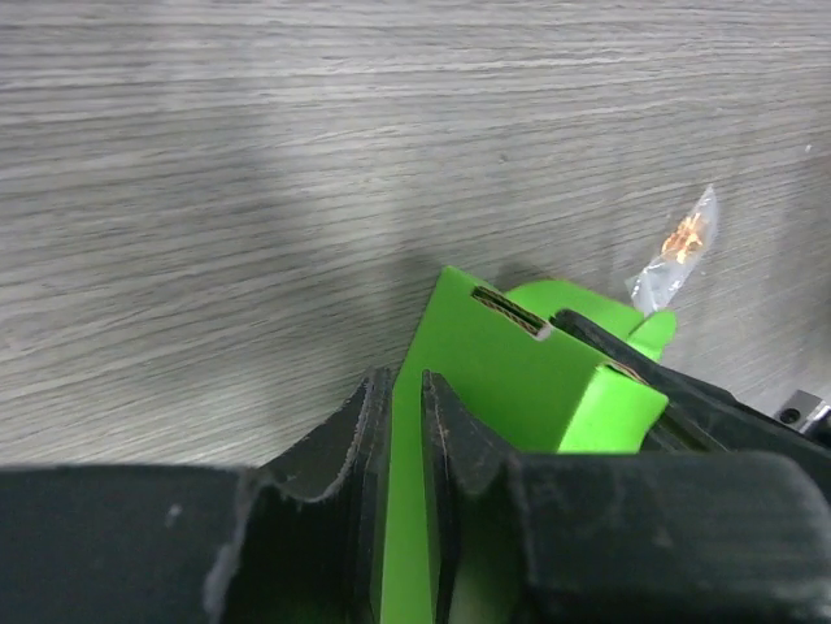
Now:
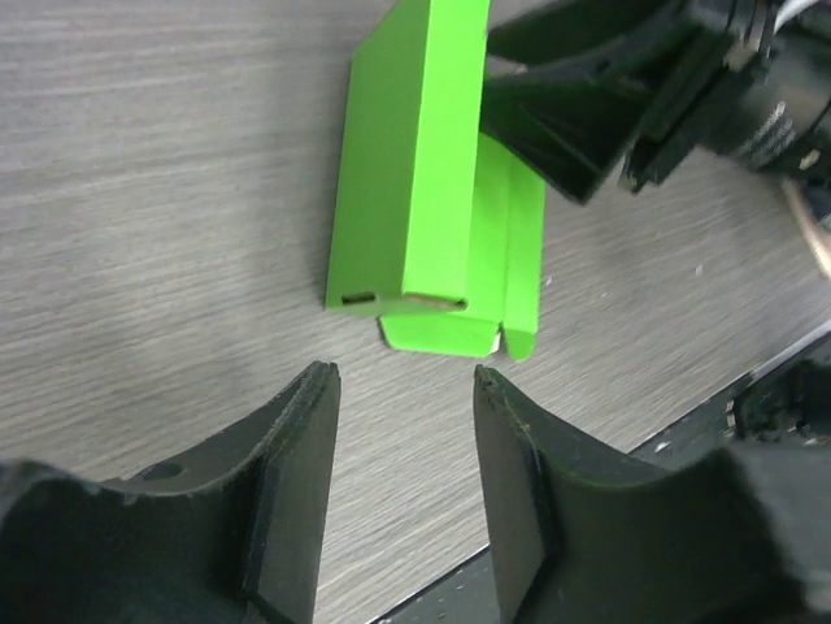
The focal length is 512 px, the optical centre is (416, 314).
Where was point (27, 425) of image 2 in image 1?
out of view
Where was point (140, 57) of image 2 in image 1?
[151, 319]
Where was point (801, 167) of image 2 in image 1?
moved
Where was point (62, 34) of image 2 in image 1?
[30, 307]
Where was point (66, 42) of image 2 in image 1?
[36, 318]
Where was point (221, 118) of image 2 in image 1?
[258, 381]
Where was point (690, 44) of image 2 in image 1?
out of view
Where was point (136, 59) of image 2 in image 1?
[145, 322]
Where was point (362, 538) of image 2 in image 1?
out of view
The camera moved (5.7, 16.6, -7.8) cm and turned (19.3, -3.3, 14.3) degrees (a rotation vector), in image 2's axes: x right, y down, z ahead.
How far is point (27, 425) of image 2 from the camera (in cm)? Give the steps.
Match in image 1: out of view, so can't triangulate
Estimated depth ≈ 18.2 cm
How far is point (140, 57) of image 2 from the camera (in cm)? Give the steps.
Match in image 1: (151, 319)
Lens distortion: small
Corrected for the turn = (151, 319) rotated by (-19.3, 3.3, -14.3) degrees = (199, 562)
Disparity in y = 562 − 57 = 505 px
Pixels from centre = 562 − 314 = 248 px
Depth = (focal length × move down − pixels from centre × move ahead) / disparity = (512 × 16.6 − 248 × (-7.8)) / 505 = (8499.2 − (-1934.4)) / 505 = 10433.6 / 505 = 20.7 cm
